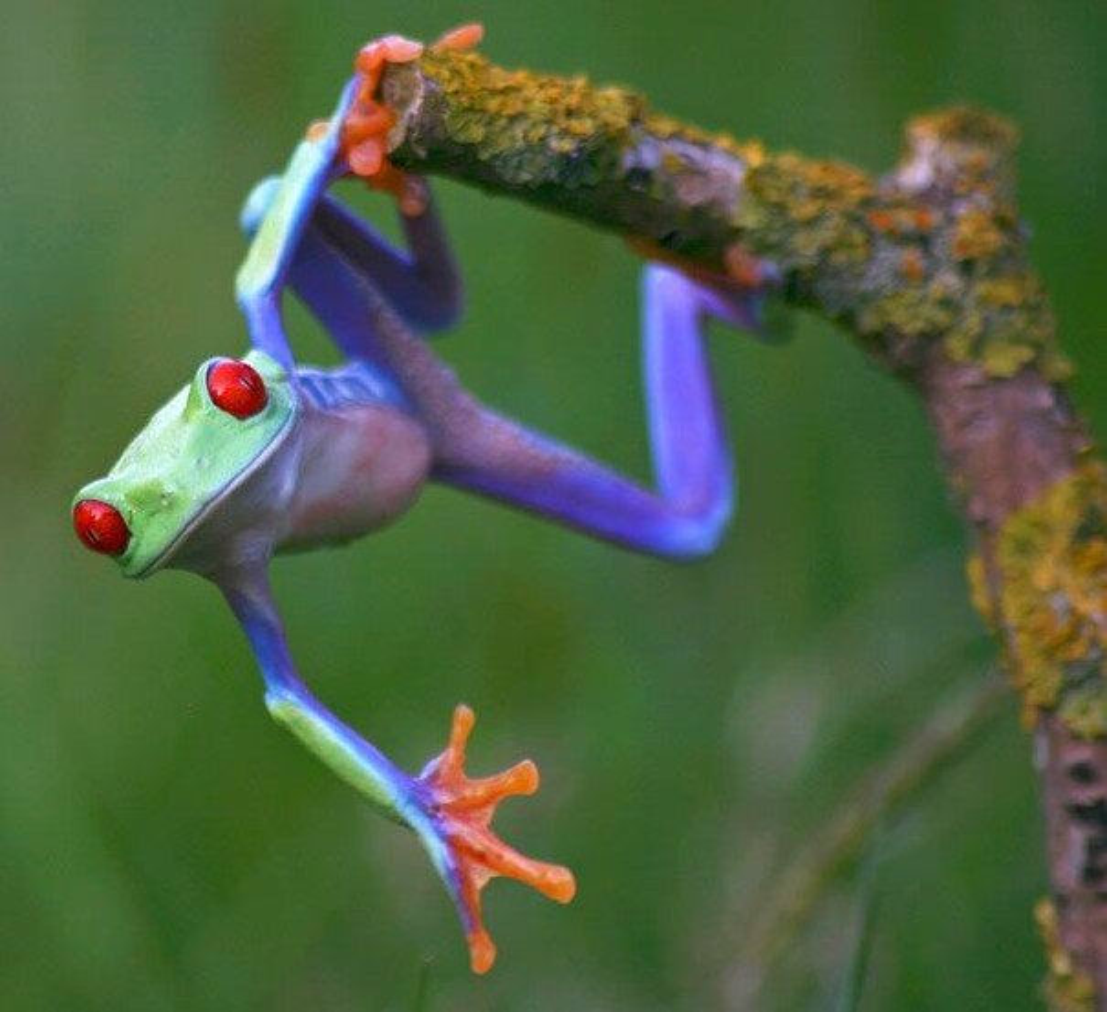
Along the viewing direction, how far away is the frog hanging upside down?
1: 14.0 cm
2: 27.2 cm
2
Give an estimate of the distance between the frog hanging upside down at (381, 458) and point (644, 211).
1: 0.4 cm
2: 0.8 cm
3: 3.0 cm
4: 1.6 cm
3
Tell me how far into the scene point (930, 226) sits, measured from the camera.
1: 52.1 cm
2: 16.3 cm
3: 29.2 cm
3
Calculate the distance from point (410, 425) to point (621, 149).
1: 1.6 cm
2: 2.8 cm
2
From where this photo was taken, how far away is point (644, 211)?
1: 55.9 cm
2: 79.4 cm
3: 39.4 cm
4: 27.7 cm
4
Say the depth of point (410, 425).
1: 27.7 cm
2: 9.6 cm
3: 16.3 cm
1
